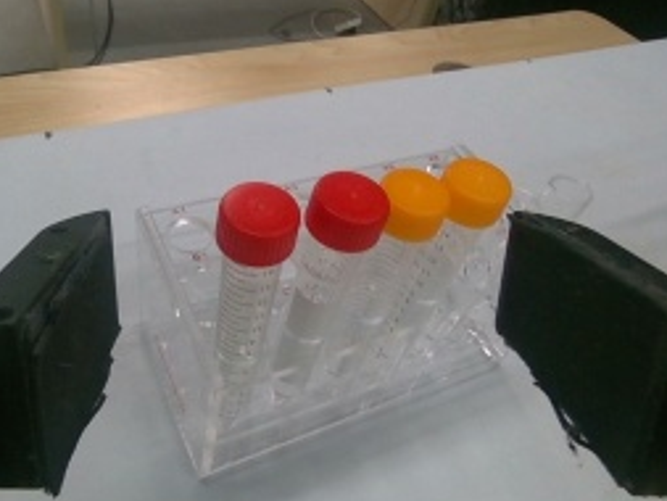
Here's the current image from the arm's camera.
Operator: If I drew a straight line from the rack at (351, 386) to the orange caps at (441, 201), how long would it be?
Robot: 10.2 cm
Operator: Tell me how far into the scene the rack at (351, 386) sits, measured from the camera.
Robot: 23.9 cm
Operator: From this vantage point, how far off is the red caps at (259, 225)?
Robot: 13.8 cm
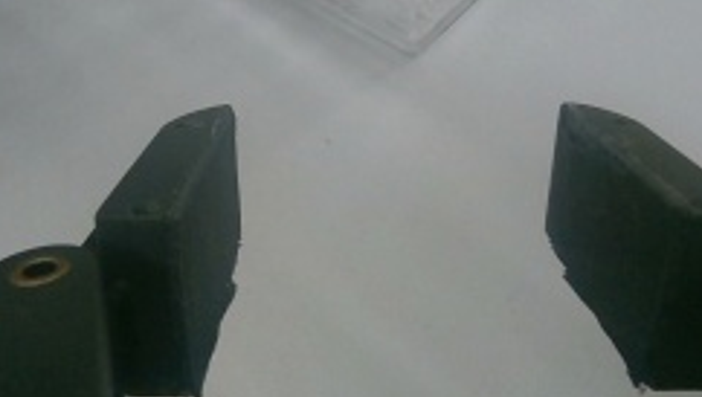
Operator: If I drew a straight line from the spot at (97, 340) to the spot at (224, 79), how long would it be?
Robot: 20.4 cm
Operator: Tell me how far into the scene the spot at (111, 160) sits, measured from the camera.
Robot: 23.9 cm
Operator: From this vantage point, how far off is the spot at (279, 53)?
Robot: 25.9 cm
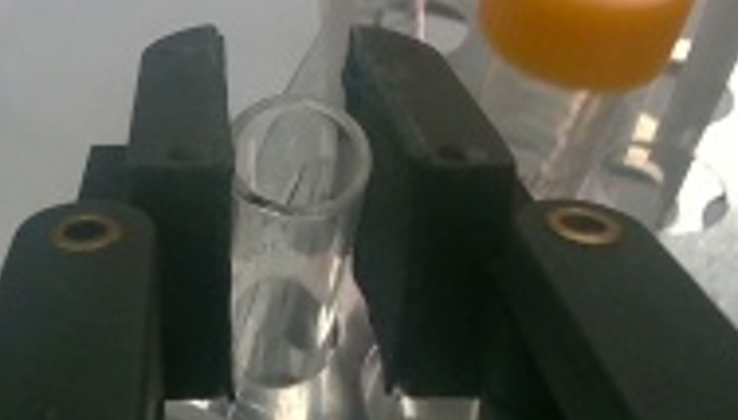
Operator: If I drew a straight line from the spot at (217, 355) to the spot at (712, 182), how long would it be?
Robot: 9.5 cm
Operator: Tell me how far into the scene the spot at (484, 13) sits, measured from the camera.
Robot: 8.9 cm
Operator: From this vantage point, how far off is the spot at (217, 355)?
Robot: 8.1 cm
